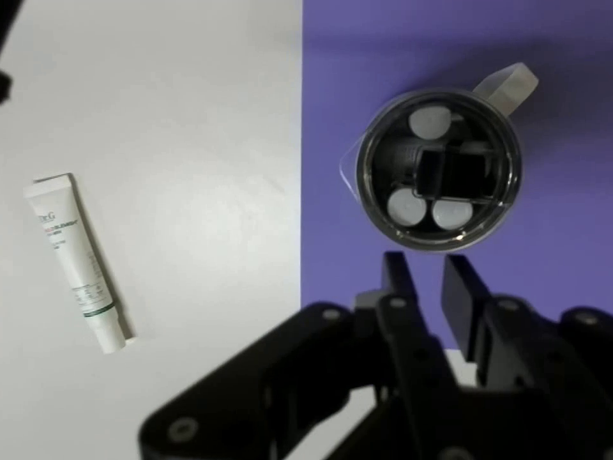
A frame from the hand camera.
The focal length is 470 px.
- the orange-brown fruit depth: not in view
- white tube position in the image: 76,262
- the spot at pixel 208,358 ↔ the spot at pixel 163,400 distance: 6.1 centimetres
